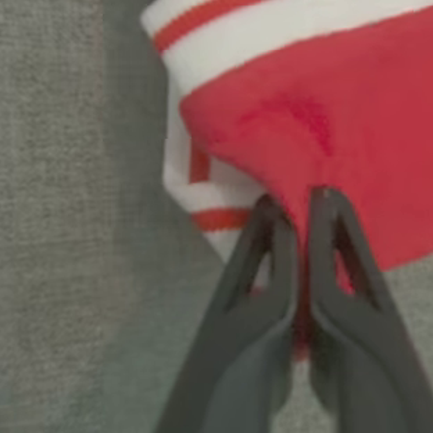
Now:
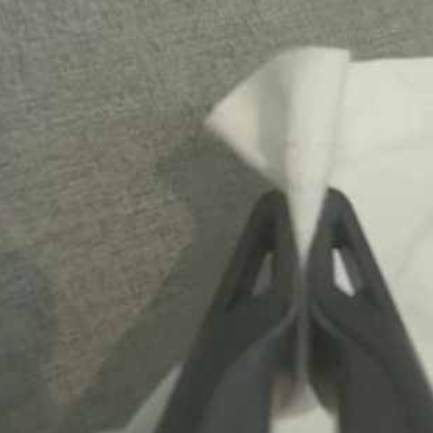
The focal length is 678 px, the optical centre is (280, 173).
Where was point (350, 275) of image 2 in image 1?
on the gripper
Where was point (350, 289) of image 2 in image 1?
on the gripper
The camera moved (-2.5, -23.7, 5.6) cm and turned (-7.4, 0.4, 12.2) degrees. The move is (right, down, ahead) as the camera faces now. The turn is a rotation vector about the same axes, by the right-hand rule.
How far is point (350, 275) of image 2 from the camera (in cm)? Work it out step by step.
Match in image 1: it moves with the camera, so can't triangulate
Estimated depth ~ 8.9 cm
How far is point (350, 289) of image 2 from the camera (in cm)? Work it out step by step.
Match in image 1: it moves with the camera, so can't triangulate
Estimated depth ~ 8.7 cm
